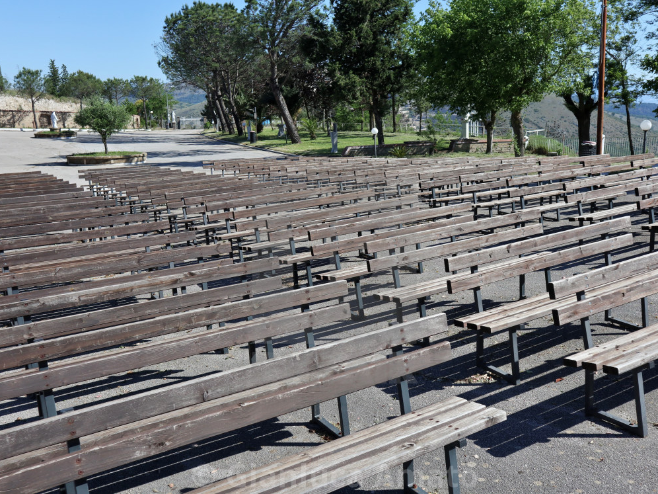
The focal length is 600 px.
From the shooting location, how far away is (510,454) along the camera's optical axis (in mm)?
3341

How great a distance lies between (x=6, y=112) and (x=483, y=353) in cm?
7768

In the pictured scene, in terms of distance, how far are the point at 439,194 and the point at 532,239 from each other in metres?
6.49

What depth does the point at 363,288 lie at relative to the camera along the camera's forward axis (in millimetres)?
6887

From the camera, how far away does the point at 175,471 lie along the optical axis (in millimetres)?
3347

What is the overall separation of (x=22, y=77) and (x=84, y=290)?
262ft

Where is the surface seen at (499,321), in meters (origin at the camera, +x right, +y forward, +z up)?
(1.20, 4.20, -0.52)

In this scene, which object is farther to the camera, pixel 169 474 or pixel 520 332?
pixel 520 332

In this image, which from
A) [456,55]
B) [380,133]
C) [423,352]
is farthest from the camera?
[380,133]

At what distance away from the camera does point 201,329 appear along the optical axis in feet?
19.4

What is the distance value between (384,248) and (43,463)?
3922 mm

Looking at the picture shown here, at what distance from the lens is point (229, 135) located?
5403 cm

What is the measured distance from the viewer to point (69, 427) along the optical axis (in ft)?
7.97

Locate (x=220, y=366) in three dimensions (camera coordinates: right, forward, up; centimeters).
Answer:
(-88, 486, -97)

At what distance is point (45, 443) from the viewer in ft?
7.82

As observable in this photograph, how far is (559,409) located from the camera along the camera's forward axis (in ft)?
12.6

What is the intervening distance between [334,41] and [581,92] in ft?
45.6

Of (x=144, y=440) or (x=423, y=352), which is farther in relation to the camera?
(x=423, y=352)

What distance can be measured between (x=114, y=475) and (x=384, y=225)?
4.54 metres

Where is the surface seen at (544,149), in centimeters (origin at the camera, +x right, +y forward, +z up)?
(1140, 3146, 518)

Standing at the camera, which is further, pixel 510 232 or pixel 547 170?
pixel 547 170

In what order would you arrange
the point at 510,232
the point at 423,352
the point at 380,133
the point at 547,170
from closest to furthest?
1. the point at 423,352
2. the point at 510,232
3. the point at 547,170
4. the point at 380,133

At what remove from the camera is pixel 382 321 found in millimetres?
5675
